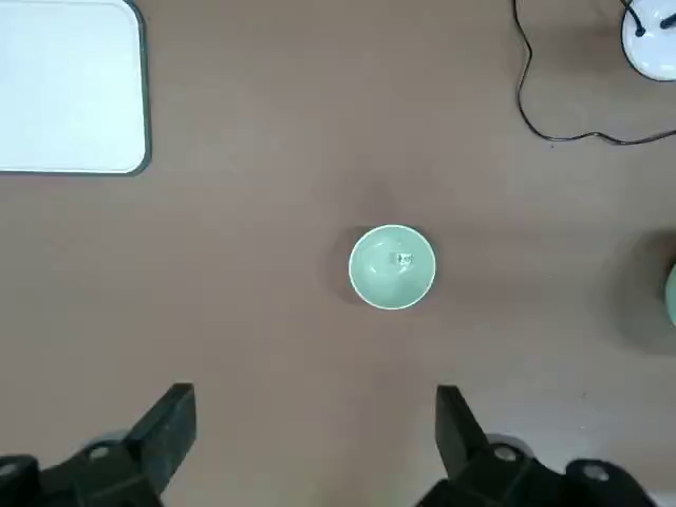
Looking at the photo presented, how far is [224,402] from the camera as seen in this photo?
2.189 ft

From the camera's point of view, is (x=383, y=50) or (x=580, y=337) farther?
(x=580, y=337)

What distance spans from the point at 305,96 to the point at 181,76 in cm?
18.1

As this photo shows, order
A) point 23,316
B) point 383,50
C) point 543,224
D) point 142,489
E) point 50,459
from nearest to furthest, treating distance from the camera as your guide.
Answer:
point 142,489 < point 383,50 < point 543,224 < point 23,316 < point 50,459

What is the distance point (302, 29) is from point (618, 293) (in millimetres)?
611

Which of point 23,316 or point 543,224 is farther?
point 23,316

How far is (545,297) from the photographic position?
0.628m

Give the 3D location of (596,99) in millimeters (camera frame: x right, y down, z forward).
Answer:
(365, -228, 579)

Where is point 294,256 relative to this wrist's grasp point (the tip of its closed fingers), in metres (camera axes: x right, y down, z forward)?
(-0.061, -0.056, 0.469)

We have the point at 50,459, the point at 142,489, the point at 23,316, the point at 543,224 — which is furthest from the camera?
the point at 50,459

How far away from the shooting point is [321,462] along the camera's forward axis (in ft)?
2.236

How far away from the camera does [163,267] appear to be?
24.85 inches

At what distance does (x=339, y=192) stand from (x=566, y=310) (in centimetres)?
39.4

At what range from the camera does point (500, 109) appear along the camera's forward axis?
58.3 cm

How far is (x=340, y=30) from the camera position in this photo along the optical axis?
56.9cm

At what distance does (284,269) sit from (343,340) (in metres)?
0.145

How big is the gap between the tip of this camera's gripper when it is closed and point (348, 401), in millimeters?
538

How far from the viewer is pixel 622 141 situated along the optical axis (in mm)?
587

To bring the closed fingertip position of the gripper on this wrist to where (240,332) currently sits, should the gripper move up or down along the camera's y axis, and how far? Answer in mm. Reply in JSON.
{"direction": "down", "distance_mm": 64}

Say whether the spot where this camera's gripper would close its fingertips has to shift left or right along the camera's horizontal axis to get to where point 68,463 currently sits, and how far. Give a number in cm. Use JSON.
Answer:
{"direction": "left", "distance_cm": 5.6}

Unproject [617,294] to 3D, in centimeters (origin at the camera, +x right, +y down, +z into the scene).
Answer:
(42.7, 5.4, 62.5)

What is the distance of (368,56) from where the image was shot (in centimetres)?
57.5

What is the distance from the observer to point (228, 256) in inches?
24.67

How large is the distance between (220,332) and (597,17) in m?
0.711

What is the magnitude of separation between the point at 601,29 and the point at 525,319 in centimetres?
42.6

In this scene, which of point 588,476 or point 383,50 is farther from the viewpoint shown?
point 383,50

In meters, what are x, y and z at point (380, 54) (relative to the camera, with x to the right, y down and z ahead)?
(0.058, -0.289, 0.574)
